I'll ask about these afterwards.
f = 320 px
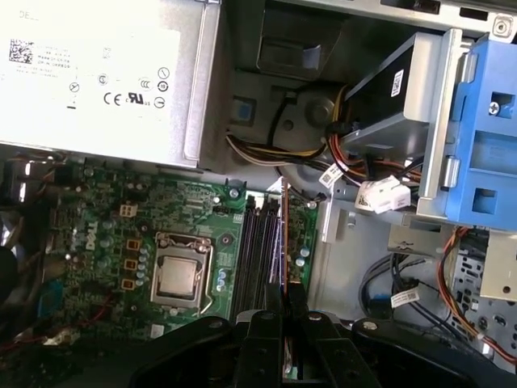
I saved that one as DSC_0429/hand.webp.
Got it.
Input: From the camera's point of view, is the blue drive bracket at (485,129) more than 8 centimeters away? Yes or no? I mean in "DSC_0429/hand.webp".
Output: Yes.
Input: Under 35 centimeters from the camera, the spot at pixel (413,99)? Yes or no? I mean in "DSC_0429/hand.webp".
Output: Yes.
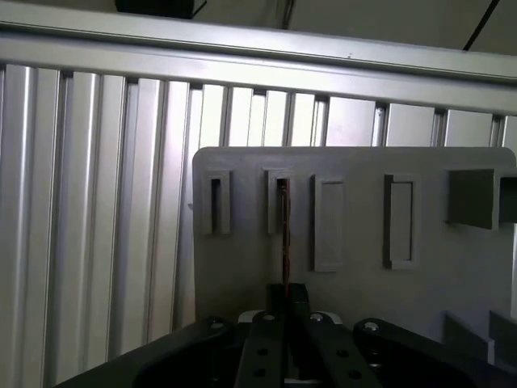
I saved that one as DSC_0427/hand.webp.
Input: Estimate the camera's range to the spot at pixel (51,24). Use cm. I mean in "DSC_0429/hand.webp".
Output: Roughly 14.3 centimeters.
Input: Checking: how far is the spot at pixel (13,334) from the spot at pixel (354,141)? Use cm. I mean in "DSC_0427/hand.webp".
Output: Roughly 24.8 centimeters.
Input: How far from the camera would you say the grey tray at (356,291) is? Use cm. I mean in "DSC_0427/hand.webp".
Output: Roughly 20.1 centimeters.
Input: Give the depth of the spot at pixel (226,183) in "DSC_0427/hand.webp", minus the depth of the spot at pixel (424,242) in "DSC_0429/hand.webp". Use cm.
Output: -7.7 centimeters.
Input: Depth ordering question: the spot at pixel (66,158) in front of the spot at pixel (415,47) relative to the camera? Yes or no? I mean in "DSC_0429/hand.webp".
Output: No.
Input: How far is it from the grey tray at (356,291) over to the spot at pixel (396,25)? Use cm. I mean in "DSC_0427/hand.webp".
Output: Roughly 104.8 centimeters.
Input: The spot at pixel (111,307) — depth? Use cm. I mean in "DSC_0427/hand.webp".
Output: Roughly 20.2 centimeters.
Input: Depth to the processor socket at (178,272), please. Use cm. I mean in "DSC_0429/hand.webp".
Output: Roughly 29.0 centimeters.
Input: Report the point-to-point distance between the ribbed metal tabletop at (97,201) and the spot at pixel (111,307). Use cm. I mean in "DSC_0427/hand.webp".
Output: Roughly 6.8 centimeters.
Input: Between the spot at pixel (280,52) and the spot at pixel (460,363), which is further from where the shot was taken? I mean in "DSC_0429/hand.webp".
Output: The spot at pixel (280,52).
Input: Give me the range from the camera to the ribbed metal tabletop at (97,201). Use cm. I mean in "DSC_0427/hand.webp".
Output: Roughly 19.8 centimeters.
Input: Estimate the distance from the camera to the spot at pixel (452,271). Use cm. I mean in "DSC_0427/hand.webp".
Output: Roughly 20.4 centimeters.
